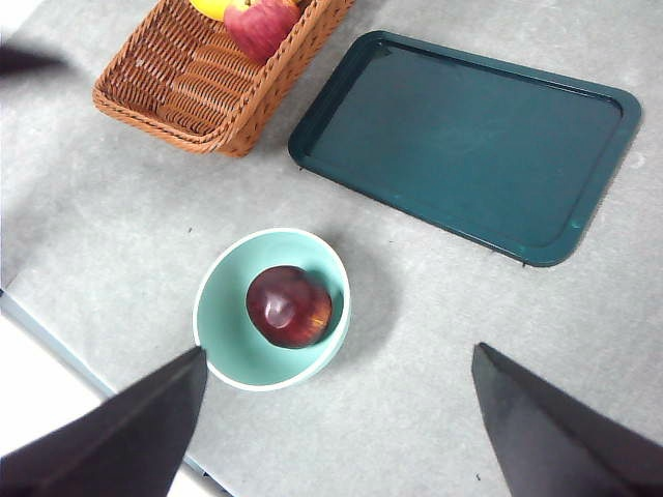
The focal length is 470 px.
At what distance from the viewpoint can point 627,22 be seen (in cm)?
40.5

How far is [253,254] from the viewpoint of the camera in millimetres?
383

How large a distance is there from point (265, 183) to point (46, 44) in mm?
451

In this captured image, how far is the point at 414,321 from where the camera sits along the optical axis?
357 millimetres

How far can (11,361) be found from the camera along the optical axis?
44.8cm

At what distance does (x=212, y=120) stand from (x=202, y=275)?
0.168m

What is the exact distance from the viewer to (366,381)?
0.350 metres

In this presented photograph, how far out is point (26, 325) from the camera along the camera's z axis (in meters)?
0.464

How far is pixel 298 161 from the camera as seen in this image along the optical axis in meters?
0.440

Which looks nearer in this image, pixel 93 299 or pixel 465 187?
pixel 465 187

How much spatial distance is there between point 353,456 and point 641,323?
0.708ft

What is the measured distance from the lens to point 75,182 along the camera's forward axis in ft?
1.714

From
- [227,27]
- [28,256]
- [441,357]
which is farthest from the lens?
[28,256]

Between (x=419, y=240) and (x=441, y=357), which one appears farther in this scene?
(x=419, y=240)

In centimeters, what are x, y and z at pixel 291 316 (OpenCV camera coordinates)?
(-3.4, 4.9, 32.8)

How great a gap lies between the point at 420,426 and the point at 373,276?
0.118 m

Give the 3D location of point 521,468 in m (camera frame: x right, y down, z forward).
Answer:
(0.037, 0.046, 0.097)
